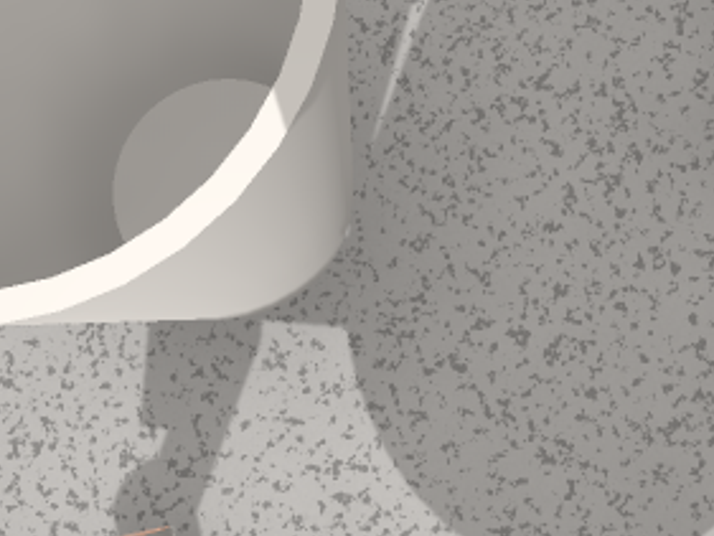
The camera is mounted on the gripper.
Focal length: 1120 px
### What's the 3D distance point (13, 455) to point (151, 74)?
0.075 m

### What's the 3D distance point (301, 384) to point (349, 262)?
0.024 m

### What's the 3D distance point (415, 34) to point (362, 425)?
0.074 m

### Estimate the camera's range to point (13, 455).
0.209 m

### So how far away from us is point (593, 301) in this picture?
0.202 m

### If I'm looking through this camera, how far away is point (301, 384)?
0.205 m

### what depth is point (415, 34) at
0.212 m

